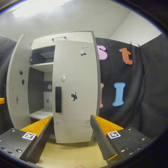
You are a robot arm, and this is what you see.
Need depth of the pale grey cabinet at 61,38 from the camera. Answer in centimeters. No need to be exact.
46 centimeters

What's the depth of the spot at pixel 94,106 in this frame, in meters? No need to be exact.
0.42 meters

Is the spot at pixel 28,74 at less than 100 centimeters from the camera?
Yes

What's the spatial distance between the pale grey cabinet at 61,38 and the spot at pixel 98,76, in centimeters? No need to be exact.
42 centimeters

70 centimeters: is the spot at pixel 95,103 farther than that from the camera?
No

